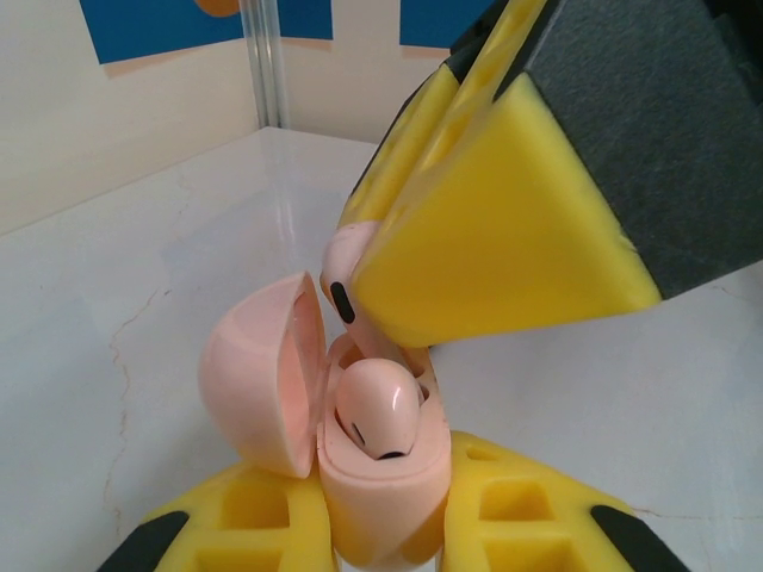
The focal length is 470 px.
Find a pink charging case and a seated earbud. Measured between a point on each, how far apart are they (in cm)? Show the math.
Pink charging case: pixel (268, 375), depth ≈ 6.2 cm
Seated earbud: pixel (377, 392), depth ≈ 6.7 cm
Difference in the image plane ≈ 1.5 cm
Depth difference = 6.7 - 6.2 = 0.5 cm
Straight-line distance = √(difference in the image plane² + depth difference²) = √(1.5² + 0.5²) = 1.6 cm
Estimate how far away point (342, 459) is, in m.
0.066
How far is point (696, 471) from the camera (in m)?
0.249
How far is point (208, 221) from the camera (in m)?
0.485
